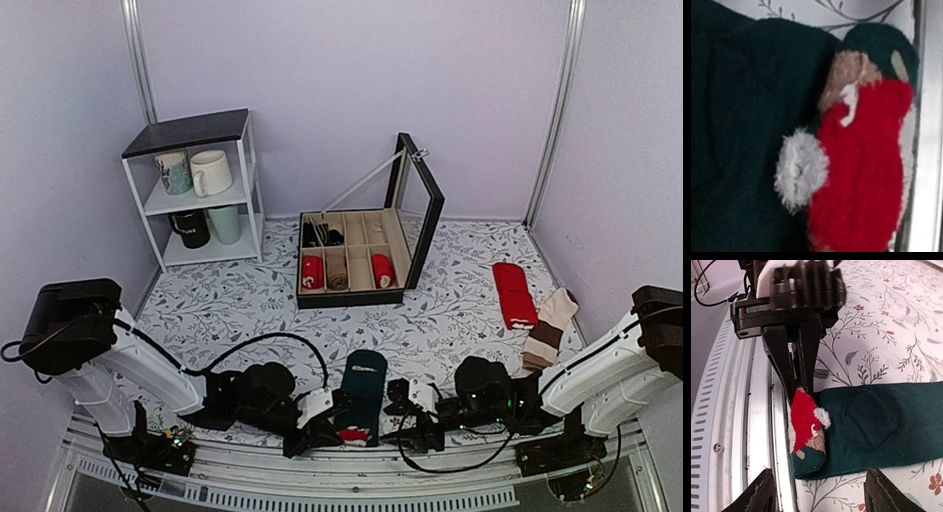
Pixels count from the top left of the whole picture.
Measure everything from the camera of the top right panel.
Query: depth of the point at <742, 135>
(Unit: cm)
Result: 10 cm
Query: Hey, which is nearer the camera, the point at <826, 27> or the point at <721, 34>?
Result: The point at <721, 34>
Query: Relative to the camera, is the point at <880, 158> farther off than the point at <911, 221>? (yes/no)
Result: No
